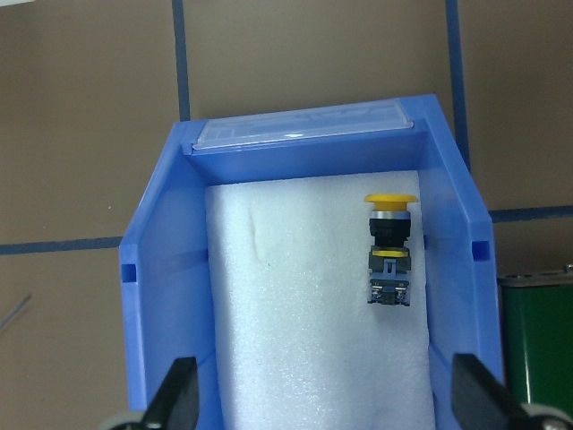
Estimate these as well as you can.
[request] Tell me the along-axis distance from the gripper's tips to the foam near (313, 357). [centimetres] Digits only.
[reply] 16.0
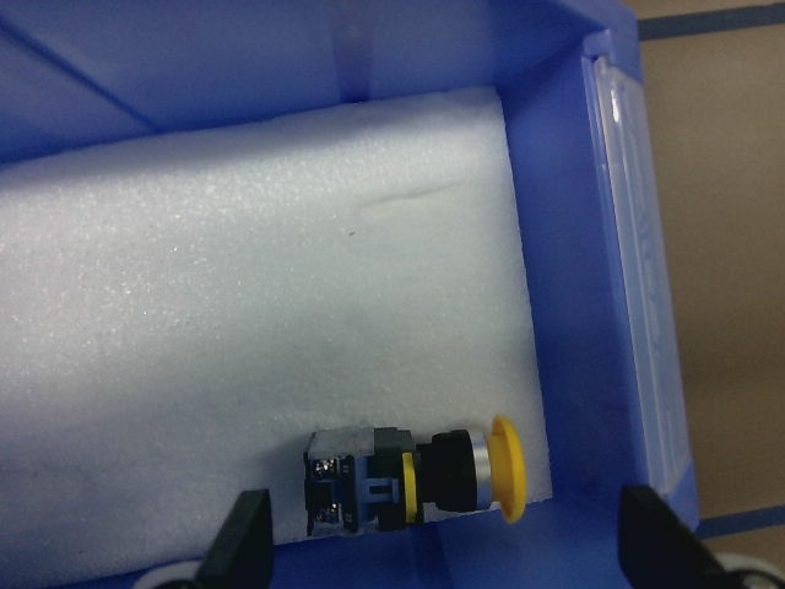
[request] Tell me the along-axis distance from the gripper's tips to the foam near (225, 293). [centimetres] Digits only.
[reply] 6.9
